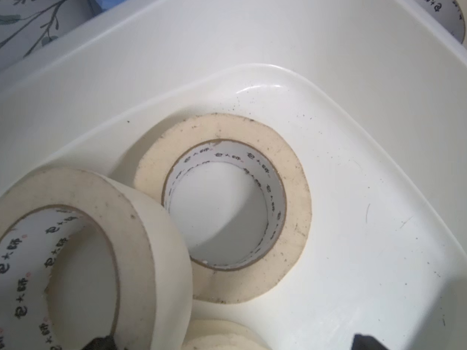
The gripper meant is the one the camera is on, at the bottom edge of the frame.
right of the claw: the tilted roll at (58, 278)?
No

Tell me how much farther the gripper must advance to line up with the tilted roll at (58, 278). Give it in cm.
The tilted roll at (58, 278): 6.1 centimeters.

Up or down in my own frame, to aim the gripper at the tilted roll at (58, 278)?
Shift down.

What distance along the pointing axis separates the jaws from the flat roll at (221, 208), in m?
0.113 meters forward.

